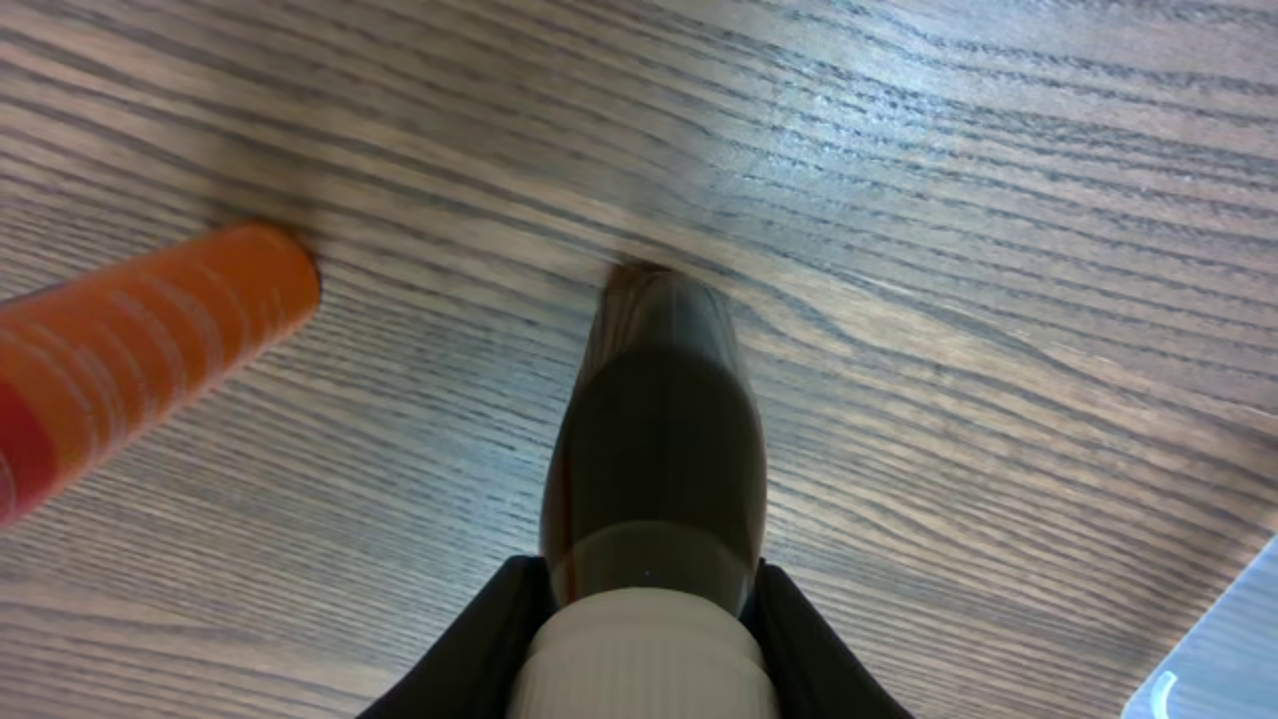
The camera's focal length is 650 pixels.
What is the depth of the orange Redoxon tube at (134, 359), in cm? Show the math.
Real size ≈ 2.5 cm
Opposite edges: (80, 278), (169, 410)
Apparent size = sqrt((169 - 80)^2 + (410 - 278)^2) = 159 px
Distance = focal length * real size / apparent size = 650 * 2.5 / 159 = 10.2 cm
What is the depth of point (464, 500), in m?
0.17
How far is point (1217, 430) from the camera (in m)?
0.16
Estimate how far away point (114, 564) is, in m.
0.19
